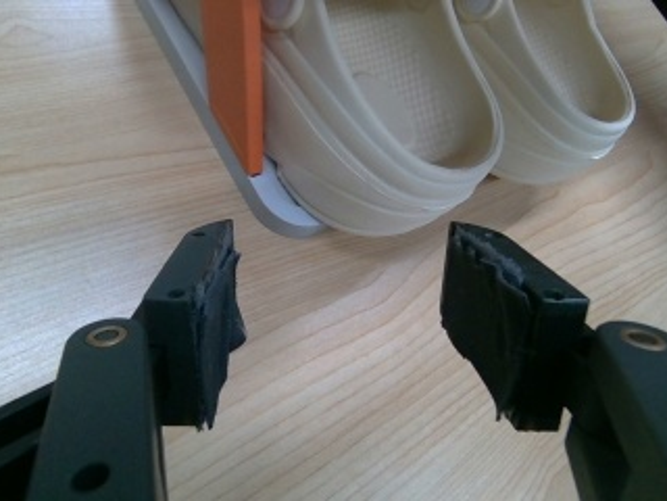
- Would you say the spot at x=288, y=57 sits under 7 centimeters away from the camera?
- No
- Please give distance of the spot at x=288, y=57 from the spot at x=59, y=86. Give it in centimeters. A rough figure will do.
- 10 centimeters
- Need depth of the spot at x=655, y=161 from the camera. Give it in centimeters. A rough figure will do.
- 38 centimeters
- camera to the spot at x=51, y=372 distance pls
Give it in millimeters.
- 141 millimeters
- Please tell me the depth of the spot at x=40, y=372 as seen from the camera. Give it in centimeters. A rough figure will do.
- 14 centimeters
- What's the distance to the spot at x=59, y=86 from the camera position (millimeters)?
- 178 millimeters
